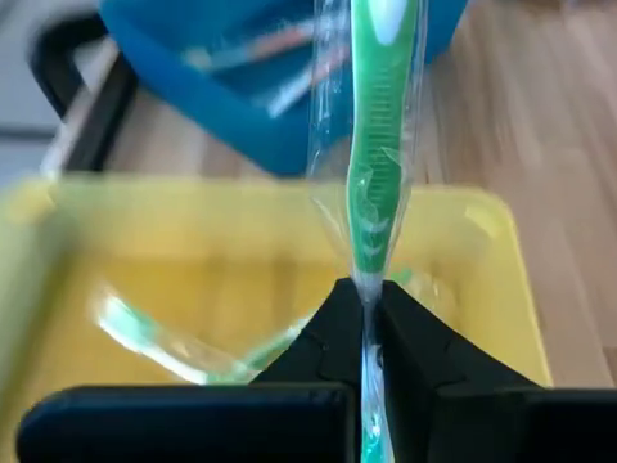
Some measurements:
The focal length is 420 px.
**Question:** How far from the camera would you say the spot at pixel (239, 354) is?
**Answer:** about 22.8 cm

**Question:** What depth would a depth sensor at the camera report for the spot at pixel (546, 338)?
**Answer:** about 23.1 cm

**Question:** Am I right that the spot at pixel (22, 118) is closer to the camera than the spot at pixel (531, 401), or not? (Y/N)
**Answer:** N

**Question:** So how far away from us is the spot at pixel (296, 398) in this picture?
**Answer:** about 3.5 cm

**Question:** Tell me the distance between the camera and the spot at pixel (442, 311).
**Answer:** about 23.6 cm

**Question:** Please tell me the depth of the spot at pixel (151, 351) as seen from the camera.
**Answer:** about 21.6 cm

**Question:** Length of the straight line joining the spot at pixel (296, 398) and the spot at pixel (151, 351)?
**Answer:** about 20.4 cm

